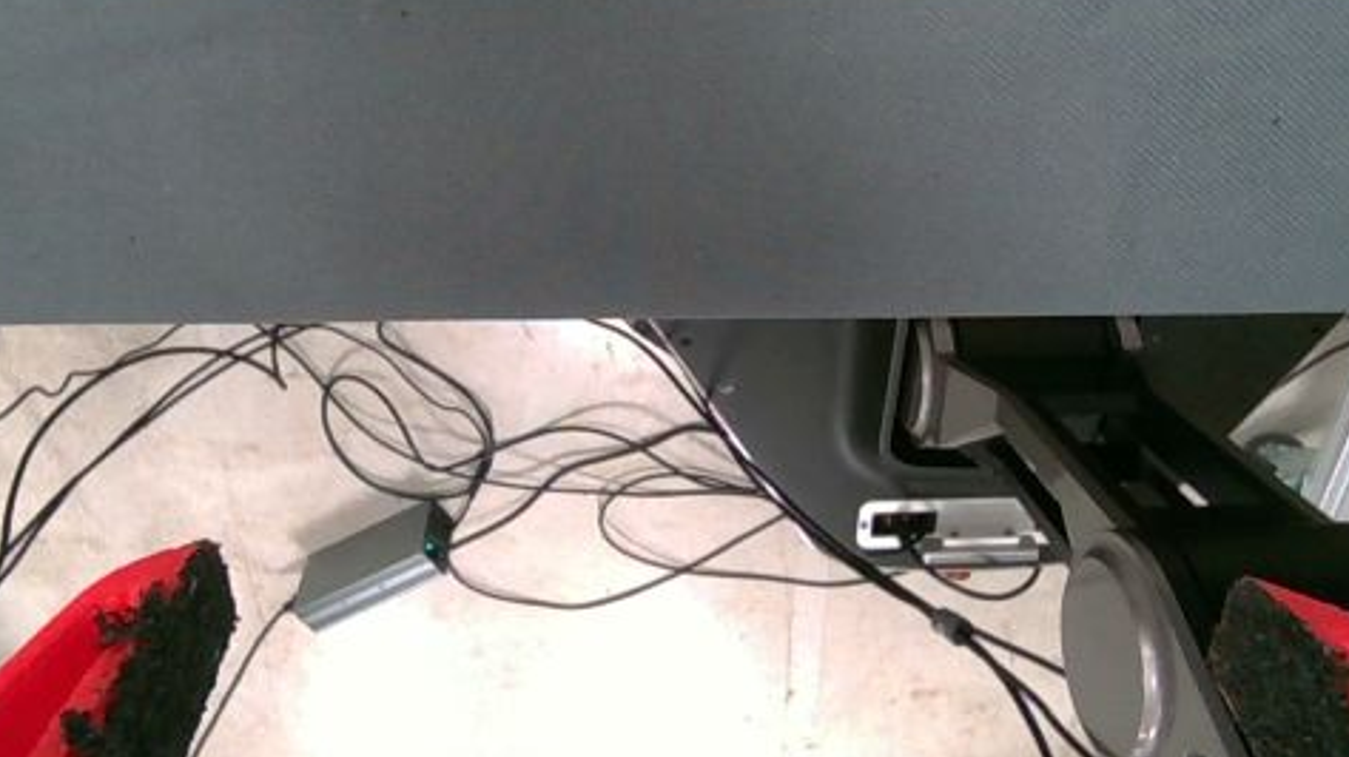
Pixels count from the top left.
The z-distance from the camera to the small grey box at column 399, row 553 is 1401 millimeters.
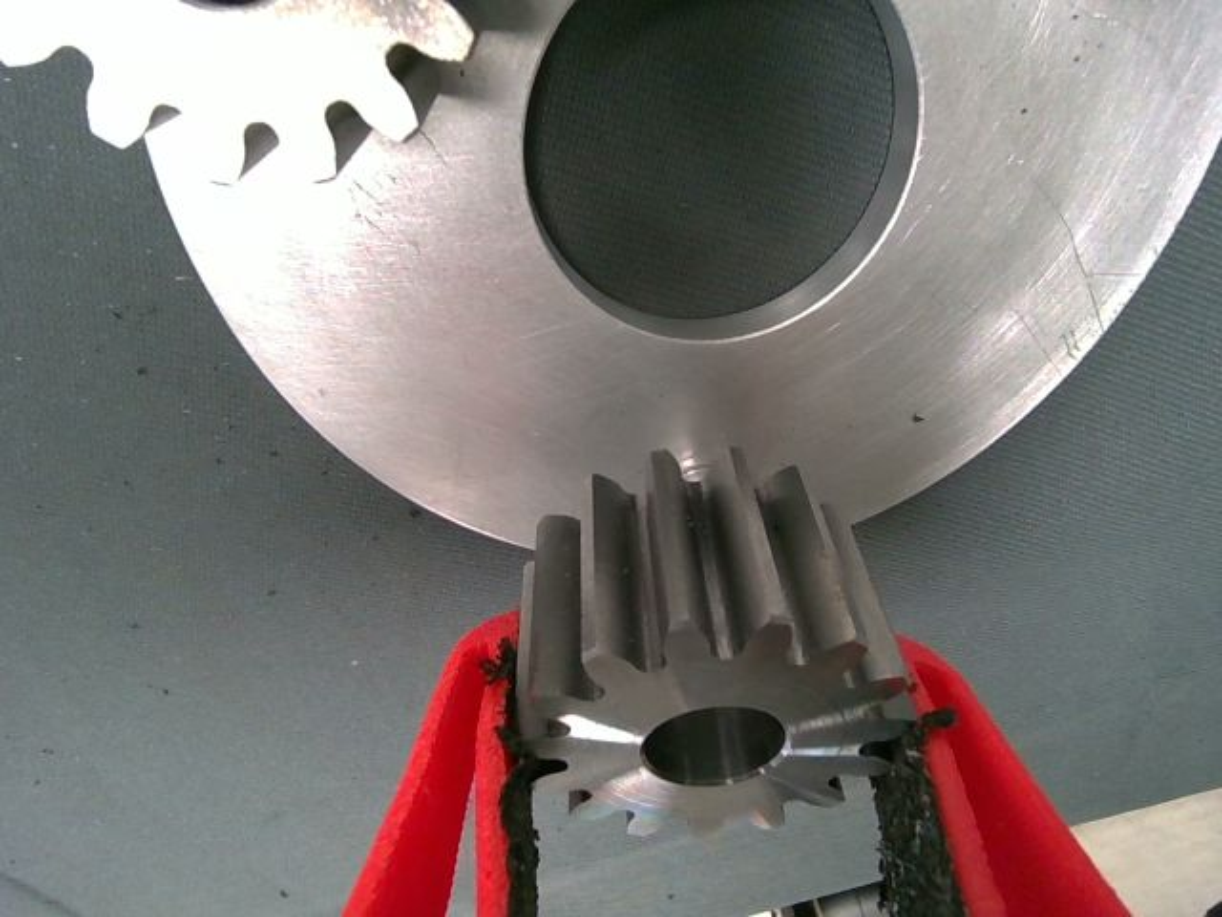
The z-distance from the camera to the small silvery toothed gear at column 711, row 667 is 69 millimeters.
